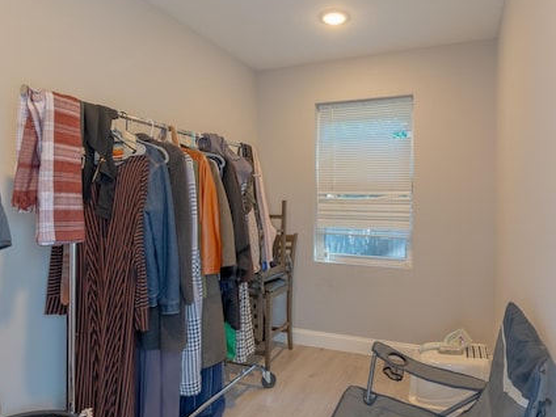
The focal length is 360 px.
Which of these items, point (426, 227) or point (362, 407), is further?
point (426, 227)

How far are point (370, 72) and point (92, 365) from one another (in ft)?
8.33

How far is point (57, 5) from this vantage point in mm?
1749

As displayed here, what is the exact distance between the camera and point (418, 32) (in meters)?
2.32

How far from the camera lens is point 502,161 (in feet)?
6.19

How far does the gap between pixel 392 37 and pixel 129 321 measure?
7.68 ft

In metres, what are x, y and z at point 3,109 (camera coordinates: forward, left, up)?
(1.57, 1.06, 0.39)

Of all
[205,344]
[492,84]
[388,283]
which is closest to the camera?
[205,344]

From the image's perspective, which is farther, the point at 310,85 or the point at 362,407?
the point at 310,85

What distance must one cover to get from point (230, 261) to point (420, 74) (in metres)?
1.96

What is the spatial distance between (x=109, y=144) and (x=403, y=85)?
2.06m

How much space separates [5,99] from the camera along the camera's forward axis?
1.58 m

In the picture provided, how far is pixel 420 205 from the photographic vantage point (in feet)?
8.55

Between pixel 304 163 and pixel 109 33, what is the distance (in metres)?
1.62

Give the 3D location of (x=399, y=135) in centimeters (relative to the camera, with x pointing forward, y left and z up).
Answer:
(269, -96, 57)

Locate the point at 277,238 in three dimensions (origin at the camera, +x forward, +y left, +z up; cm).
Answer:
(296, -2, -24)

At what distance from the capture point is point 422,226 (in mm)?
2607

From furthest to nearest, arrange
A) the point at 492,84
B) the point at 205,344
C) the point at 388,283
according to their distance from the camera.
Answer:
the point at 388,283 → the point at 492,84 → the point at 205,344

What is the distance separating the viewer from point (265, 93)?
3.19 metres

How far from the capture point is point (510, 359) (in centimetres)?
104

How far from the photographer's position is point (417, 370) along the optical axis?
1496 millimetres

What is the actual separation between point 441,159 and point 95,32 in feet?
7.41

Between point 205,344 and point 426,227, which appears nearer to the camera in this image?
point 205,344
